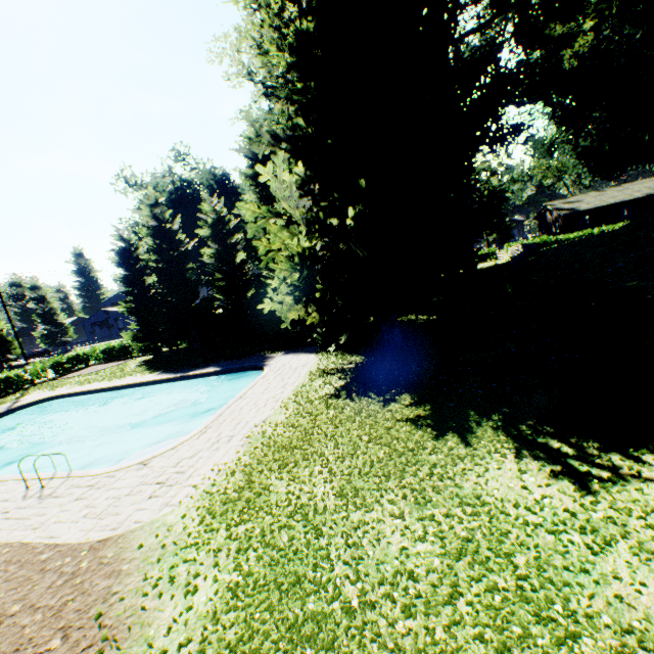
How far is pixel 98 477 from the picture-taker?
9.80 meters

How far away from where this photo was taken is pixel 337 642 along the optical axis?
4062 millimetres

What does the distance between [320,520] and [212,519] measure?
2.38m

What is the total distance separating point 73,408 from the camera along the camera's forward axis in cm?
2378

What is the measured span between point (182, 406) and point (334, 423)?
15306 mm

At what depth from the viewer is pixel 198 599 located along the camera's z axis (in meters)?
5.11

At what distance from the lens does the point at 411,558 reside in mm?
4938

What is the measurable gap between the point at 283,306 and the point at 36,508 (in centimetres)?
1019

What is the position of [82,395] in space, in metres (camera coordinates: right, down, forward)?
(-17.42, 4.91, 23.28)

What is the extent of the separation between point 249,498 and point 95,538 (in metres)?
3.45

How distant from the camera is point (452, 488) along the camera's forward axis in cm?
618

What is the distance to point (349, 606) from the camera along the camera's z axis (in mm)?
4445

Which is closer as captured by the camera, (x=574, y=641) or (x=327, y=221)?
(x=574, y=641)

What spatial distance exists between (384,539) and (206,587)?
298 cm

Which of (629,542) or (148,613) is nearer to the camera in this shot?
(629,542)

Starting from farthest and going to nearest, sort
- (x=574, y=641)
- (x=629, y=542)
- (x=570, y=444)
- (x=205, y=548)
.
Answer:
1. (x=570, y=444)
2. (x=205, y=548)
3. (x=629, y=542)
4. (x=574, y=641)

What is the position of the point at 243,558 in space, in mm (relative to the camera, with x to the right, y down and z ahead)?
(-1448, 4023, 5684)

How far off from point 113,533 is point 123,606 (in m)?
2.25

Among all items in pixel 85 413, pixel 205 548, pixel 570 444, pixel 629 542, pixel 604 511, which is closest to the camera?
pixel 629 542

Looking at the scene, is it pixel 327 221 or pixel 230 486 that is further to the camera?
pixel 327 221

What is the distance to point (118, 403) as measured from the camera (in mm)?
22609

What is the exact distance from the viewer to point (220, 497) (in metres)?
7.41

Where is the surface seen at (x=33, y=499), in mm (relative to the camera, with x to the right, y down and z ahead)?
(-8451, 4953, 9406)
